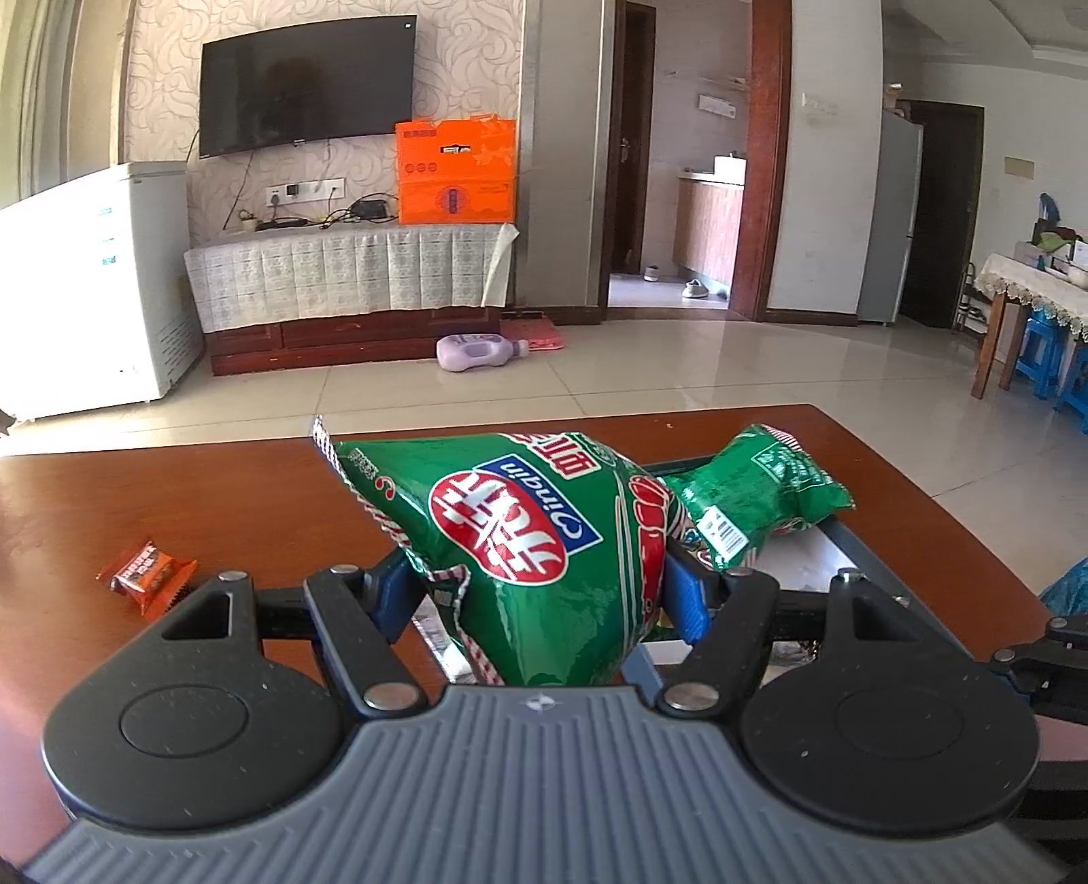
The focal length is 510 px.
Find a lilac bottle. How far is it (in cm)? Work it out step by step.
Position in the image: (480, 352)
Endpoints: (437, 356), (526, 343)
Apparent span = √((526 - 437)² + (356 - 343)²) = 90 px
True span ≈ 32.7 cm
Distance from the camera = focal length · true span / apparent span = 510 · 32.7 / 90 = 185.3 cm
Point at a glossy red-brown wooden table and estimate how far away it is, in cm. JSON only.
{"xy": [171, 497], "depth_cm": 33.6}
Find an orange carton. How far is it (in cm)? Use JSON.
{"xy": [456, 171], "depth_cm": 151.5}
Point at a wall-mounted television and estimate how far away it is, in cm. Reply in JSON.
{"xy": [307, 86], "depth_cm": 148.5}
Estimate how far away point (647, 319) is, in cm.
242.5
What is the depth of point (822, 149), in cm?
213.9
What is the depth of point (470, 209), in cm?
160.4
